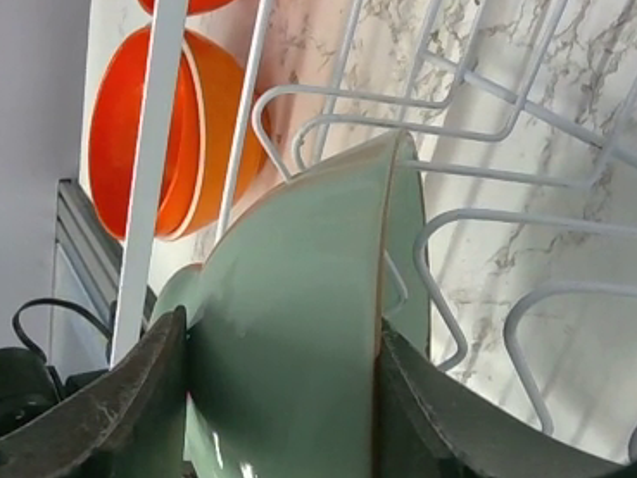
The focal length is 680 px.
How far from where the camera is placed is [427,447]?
7.8 cm

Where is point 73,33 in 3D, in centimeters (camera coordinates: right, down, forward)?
(-24.9, -20.9, 67.1)

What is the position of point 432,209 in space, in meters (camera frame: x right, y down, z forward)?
(0.046, -0.012, 0.275)

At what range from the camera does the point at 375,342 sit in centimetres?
11.9

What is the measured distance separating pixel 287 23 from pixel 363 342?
265 mm

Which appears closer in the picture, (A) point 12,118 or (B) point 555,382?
(B) point 555,382

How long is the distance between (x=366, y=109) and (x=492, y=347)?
0.386 feet

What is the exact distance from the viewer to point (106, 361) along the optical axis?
25.57 inches

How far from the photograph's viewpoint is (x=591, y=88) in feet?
0.70

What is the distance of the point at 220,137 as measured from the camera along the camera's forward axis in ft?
1.06

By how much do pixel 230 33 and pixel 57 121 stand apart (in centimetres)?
38.3

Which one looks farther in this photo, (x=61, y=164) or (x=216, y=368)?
(x=61, y=164)

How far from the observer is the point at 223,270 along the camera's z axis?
143 millimetres

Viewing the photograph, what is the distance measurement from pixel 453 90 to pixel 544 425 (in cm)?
12.6

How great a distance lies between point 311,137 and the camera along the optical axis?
0.34 m

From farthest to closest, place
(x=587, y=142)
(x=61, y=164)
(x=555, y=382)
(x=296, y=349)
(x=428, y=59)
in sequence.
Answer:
(x=61, y=164) > (x=428, y=59) > (x=555, y=382) > (x=587, y=142) > (x=296, y=349)

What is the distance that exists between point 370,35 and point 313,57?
4.3 cm

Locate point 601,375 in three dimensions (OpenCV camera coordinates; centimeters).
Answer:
(9.1, 4.4, 22.0)

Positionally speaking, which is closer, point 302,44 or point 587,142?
point 587,142

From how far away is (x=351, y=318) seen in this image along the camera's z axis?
0.395 ft

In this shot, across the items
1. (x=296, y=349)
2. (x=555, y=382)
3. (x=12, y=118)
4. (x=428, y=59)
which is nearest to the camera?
(x=296, y=349)

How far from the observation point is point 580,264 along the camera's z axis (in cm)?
22.3
